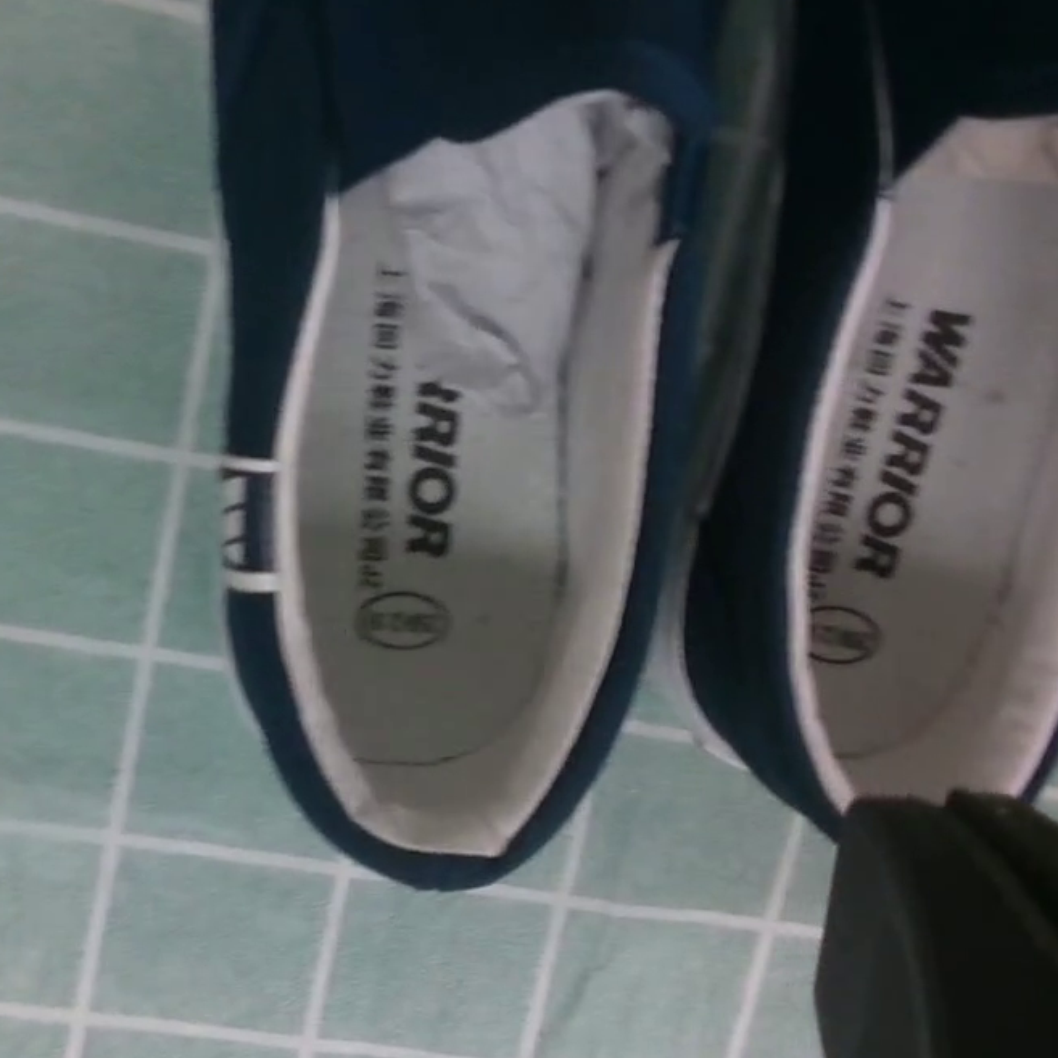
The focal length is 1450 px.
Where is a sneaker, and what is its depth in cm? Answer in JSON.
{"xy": [467, 99], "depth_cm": 19.9}
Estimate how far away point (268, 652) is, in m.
0.21
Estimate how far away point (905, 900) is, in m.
0.10
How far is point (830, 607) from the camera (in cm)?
27.3
